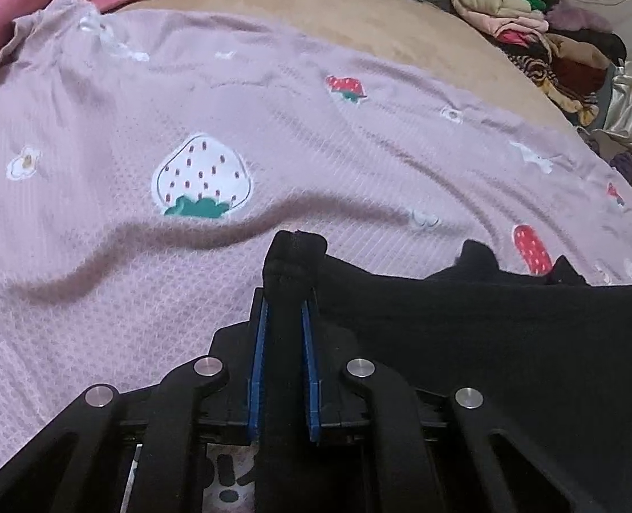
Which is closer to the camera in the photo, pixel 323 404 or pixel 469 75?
pixel 323 404

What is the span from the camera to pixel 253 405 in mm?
70

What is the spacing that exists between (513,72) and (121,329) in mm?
1228

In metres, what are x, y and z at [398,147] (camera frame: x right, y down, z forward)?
(0.080, -0.101, 0.315)

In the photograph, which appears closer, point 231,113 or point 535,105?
point 231,113

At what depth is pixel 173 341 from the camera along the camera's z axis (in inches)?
5.70

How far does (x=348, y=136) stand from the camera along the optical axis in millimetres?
290

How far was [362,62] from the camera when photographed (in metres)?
0.417

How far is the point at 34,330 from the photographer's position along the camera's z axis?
0.114 metres

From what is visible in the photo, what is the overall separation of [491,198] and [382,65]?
9.74 inches

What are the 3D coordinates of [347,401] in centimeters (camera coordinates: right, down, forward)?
(0.7, 3.2, 7.3)

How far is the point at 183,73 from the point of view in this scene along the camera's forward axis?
0.270m

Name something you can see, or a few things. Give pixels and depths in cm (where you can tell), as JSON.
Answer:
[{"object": "black garment", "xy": [511, 353]}, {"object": "lilac strawberry-print blanket", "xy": [55, 252], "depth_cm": 12.8}]

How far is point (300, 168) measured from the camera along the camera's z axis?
0.226 m

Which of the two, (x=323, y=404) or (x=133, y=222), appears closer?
(x=323, y=404)

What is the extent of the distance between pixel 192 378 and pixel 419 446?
0.165ft

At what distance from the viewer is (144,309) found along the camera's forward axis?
0.145m

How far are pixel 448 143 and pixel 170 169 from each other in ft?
0.964
